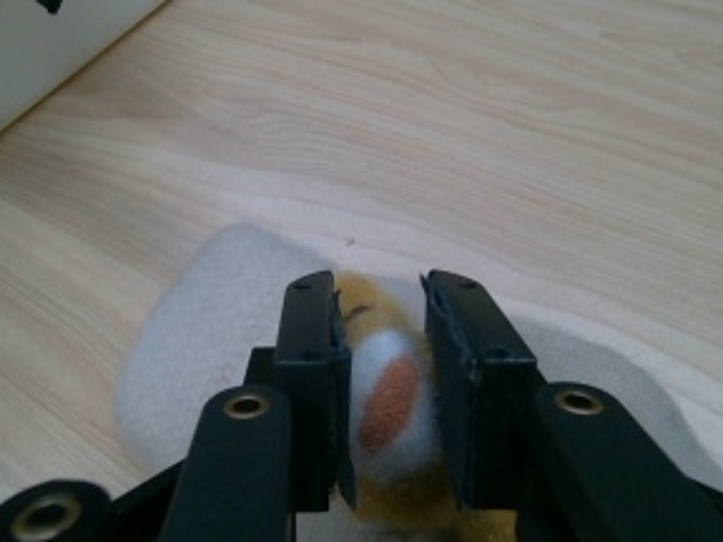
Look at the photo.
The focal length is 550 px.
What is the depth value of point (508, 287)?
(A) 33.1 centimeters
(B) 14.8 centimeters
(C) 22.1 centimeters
C
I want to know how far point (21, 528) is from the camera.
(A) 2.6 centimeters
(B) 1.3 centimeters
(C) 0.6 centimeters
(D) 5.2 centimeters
D
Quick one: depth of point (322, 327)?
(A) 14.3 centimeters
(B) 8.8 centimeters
B
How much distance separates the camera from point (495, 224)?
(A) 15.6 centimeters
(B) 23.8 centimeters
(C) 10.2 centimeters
B
